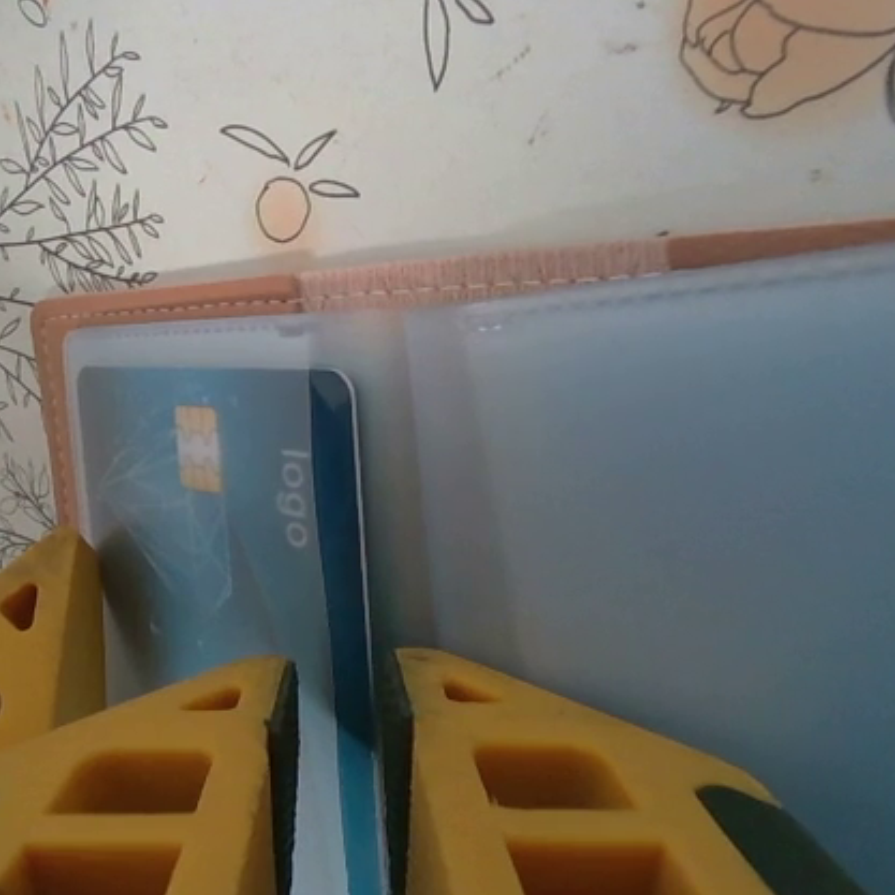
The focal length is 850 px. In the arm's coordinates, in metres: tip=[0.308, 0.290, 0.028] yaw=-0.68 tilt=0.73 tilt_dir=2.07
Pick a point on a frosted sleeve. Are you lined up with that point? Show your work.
Frosted sleeve: at (722, 561)
Going straight down, the gripper lands at: (370, 675)
Offset right in the image ≈ 0.035 m
Offset up in the image ≈ 0.020 m
Image right, in the arm's axes = (cos(yaw), sin(yaw)) = (cos(-0.68), sin(-0.68)) = (0.778, -0.629)
Image up, in the arm's axes = (-sin(yaw), cos(yaw)) = (0.629, 0.778)
Move = offset right × image right + offset up × image up = 0.035 × (0.778, -0.629) + 0.020 × (0.629, 0.778) = (0.040, -0.006) m
Goal = tip + move = (0.308, 0.290) + (0.040, -0.006) = (0.348, 0.284) m
Distance to move = √(0.040² + (-0.006)²) = 0.040 m
Lined up (within 0.02 m)? 0.040 ≥ 0.02, so no
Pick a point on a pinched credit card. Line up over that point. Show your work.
Pinched credit card: at (211, 520)
Going straight down, the gripper lands at: (370, 675)
Offset right in the image ≈ -0.025 m
Offset up in the image ≈ 0.013 m
Image right, in the arm's axes = (cos(yaw), sin(yaw)) = (cos(-0.68), sin(-0.68)) = (0.778, -0.629)
Image up, in the arm's axes = (-sin(yaw), cos(yaw)) = (0.629, 0.778)
Move = offset right × image right + offset up × image up = -0.025 × (0.778, -0.629) + 0.013 × (0.629, 0.778) = (-0.011, 0.026) m
Goal = tip + move = (0.308, 0.290) + (-0.011, 0.026) = (0.297, 0.316) m
Distance to move = √((-0.011)² + 0.026²) = 0.028 m
Already lined up (within 0.02 m)? 0.028 ≥ 0.02, so no
